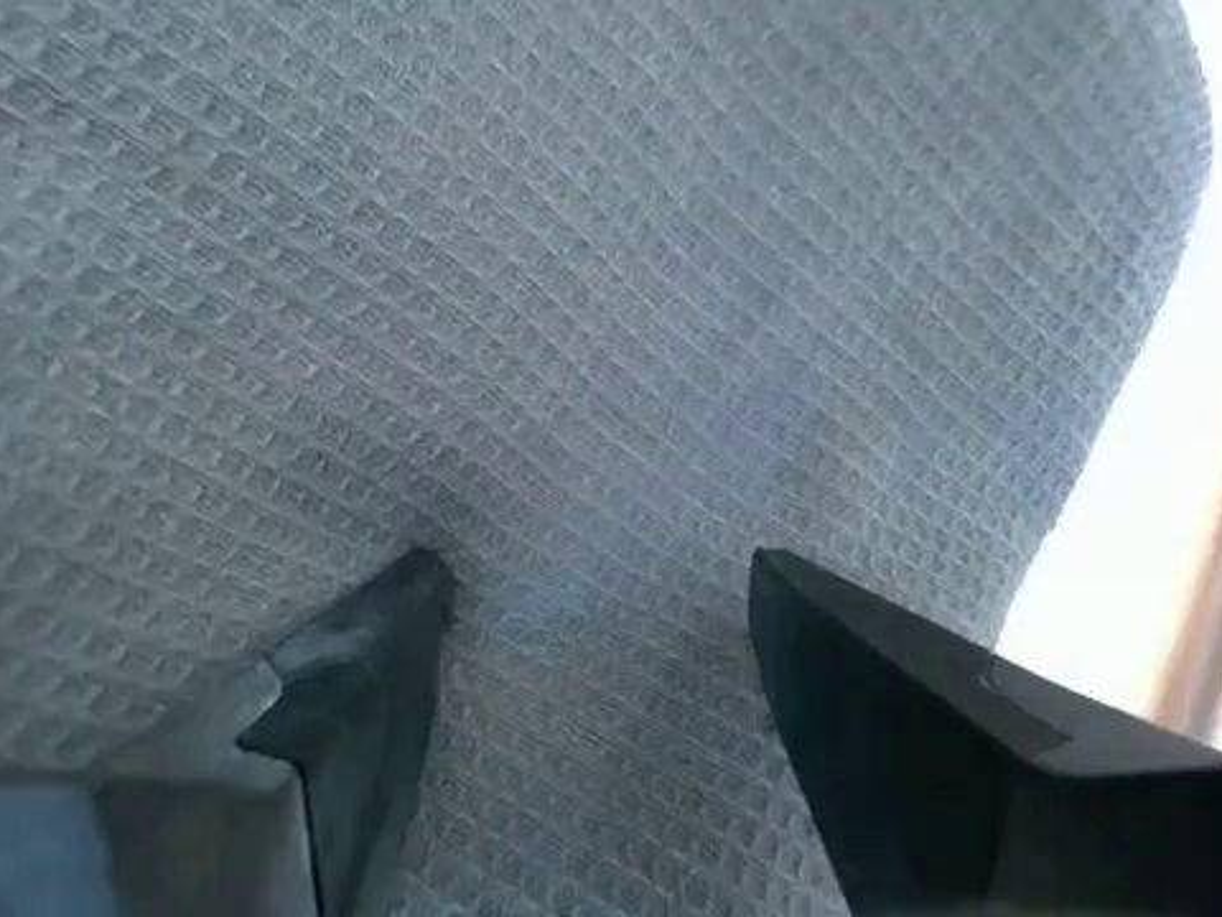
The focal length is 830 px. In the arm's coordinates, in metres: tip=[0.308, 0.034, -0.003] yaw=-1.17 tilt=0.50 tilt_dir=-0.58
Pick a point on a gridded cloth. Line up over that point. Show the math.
Gridded cloth: pixel (227, 294)
Where the gripper would land: (584, 594)
Offset right in the picture ≈ -0.045 m
Offset up in the picture ≈ 0.038 m
Picture right, in the arm's axes = (cos(yaw), sin(yaw)) = (cos(-1.17), sin(-1.17)) = (0.390, -0.921)
Picture up, in the arm's axes = (-sin(yaw), cos(yaw)) = (0.921, 0.390)
Move = offset right × picture right + offset up × picture up = -0.045 × (0.390, -0.921) + 0.038 × (0.921, 0.390) = (0.017, 0.056) m
Goal = tip + move = (0.308, 0.034) + (0.017, 0.056) = (0.325, 0.090) m
Distance to move = √(0.017² + 0.056²) = 0.059 m
Lined up before the move (within 0.02 m)? 0.059 ≥ 0.02, so no
